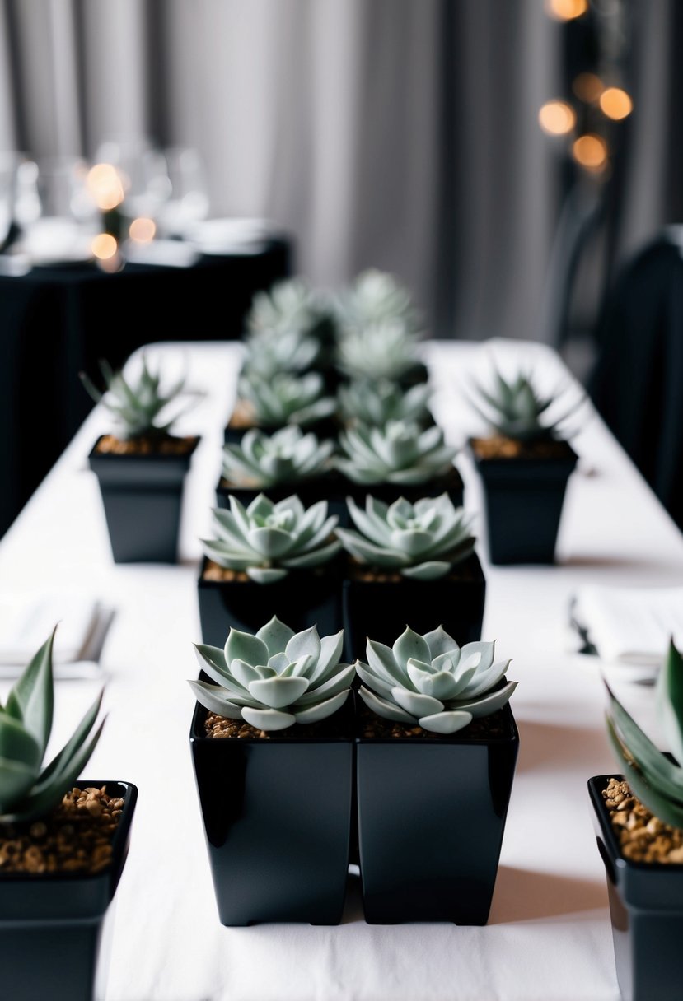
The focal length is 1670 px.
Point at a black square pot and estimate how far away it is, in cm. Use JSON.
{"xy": [433, 821], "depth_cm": 90.6}
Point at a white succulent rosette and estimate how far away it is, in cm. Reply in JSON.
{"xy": [275, 676], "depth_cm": 92.0}
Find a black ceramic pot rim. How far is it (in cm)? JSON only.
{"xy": [275, 737], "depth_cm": 89.6}
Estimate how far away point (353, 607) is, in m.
1.143
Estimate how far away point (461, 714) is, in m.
0.893
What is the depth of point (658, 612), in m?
1.273
